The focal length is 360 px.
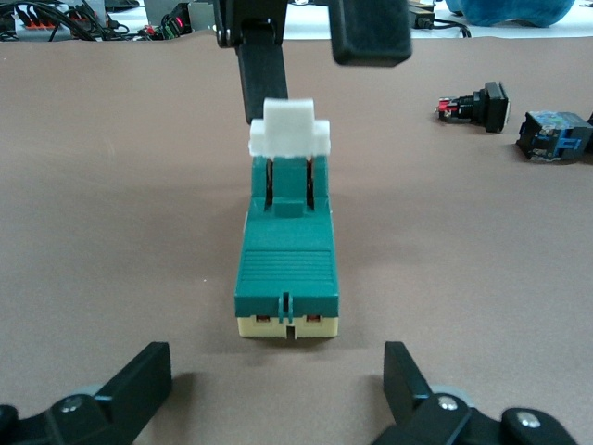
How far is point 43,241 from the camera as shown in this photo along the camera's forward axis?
0.700 feet

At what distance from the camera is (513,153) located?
308 millimetres

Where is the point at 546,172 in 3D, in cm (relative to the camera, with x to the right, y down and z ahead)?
(19.6, -4.3, 28.2)

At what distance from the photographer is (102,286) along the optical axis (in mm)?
186

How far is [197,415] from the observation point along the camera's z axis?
0.136 m

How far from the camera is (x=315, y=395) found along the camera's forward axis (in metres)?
0.142

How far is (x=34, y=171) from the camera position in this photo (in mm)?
278

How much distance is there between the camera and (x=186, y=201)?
0.813 feet

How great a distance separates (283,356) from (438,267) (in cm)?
10.0

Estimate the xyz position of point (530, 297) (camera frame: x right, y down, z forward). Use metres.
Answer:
(0.118, 0.036, 0.182)

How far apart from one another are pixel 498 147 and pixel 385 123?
10.4 cm

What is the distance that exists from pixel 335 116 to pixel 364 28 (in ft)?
0.749

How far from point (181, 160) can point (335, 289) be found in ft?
0.657

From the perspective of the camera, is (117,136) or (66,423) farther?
(117,136)

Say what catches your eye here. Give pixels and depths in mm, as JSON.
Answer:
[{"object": "load switch", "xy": [287, 269], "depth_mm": 157}]

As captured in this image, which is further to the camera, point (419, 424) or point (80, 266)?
point (80, 266)

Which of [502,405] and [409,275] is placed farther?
[409,275]

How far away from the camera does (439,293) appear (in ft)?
0.603
